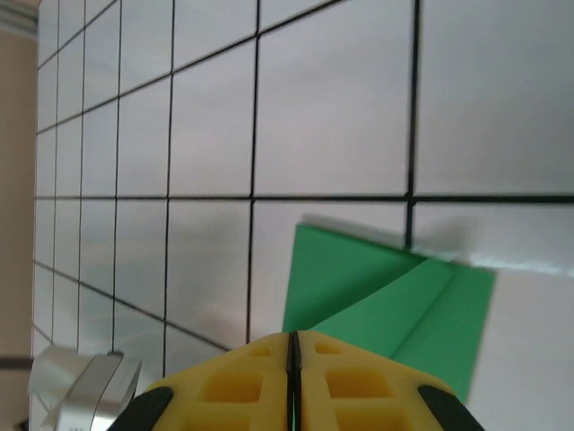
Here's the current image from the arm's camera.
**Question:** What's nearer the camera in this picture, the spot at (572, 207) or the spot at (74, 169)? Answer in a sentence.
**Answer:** The nearer to the camera, of the spot at (572, 207) and the spot at (74, 169), is the spot at (572, 207).

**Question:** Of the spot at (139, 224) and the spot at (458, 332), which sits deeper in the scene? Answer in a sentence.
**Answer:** Between the spot at (139, 224) and the spot at (458, 332), the greater distance from the camera belongs to the spot at (139, 224).

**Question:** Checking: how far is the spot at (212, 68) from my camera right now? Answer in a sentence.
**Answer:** The range from the camera to the spot at (212, 68) is 24.6 cm.

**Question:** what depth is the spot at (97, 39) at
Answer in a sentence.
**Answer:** From the look of it, the spot at (97, 39) is 38.6 cm from the camera.

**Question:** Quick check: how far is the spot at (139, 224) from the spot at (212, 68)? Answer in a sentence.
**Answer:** As the crow flies, the spot at (139, 224) to the spot at (212, 68) is 15.3 cm.

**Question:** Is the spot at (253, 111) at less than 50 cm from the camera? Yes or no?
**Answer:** Yes.

